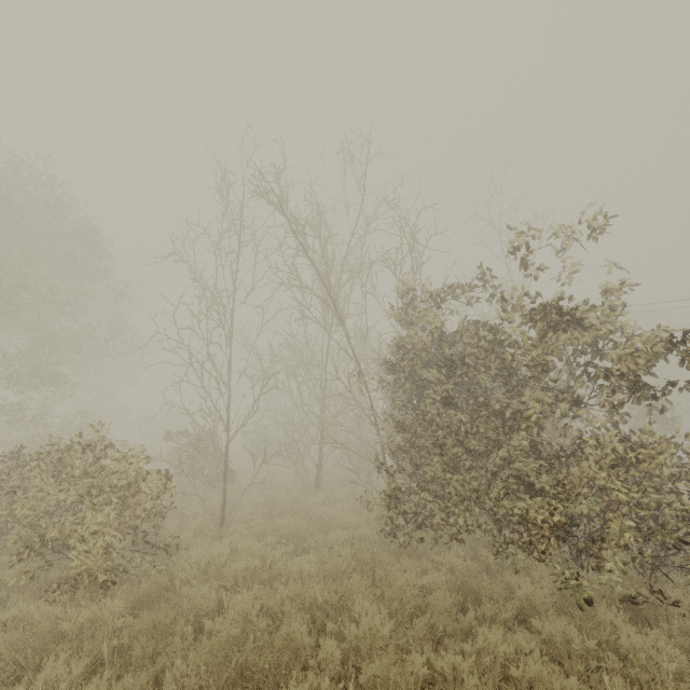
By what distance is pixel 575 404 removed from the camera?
5.50m

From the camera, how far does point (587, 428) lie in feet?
34.2

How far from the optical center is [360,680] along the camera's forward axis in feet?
12.9

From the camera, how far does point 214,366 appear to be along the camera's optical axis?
991cm

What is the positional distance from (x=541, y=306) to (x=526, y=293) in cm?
33

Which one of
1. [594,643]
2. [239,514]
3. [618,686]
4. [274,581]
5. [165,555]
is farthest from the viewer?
[239,514]

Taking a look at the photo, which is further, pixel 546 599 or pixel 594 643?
pixel 546 599

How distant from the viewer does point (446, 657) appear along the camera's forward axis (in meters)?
4.18

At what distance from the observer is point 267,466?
20.3 meters

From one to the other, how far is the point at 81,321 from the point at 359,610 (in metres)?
32.9

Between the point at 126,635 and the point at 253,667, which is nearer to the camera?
the point at 253,667

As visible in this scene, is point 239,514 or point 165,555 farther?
point 239,514

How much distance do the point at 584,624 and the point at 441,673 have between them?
7.67 feet

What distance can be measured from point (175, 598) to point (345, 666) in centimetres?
289

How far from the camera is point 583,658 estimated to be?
4.45 meters

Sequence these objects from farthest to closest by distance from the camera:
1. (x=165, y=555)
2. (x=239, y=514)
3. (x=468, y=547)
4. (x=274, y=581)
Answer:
1. (x=239, y=514)
2. (x=468, y=547)
3. (x=165, y=555)
4. (x=274, y=581)

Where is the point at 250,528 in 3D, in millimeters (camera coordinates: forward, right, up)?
(9344, -2555, -4978)

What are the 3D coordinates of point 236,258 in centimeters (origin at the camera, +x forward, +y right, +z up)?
(1128, -354, 284)

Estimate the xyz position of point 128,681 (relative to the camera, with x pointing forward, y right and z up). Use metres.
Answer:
(3.95, -2.48, -3.86)

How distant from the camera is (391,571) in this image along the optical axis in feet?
20.6

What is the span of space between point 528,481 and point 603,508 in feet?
3.56

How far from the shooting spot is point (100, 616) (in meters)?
4.63

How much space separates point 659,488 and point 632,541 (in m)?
2.57
